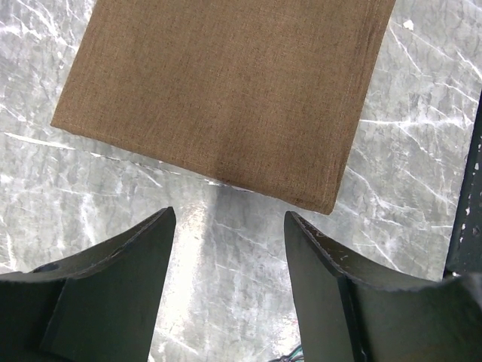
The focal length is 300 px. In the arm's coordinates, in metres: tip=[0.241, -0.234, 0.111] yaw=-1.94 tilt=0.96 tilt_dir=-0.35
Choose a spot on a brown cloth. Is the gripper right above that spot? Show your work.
Brown cloth: at (239, 92)
Spot straight below the gripper: (237, 213)
Error right in the image ≈ 0.002 m
Error up in the image ≈ 0.101 m
Image right, in the arm's axes = (cos(yaw), sin(yaw)) = (cos(-1.94), sin(-1.94)) = (-0.361, -0.933)
Image up, in the arm's axes = (-sin(yaw), cos(yaw)) = (0.933, -0.361)
Move = error right × image right + error up × image up = 0.002 × (-0.361, -0.933) + 0.101 × (0.933, -0.361) = (0.094, -0.038) m
New position = tip + move = (0.241, -0.234) + (0.094, -0.038) = (0.335, -0.272) m
Length of the move = √(0.094² + (-0.038)²) = 0.101 m
Lined up (within 0.02 m)? 0.101 ≥ 0.02, so no
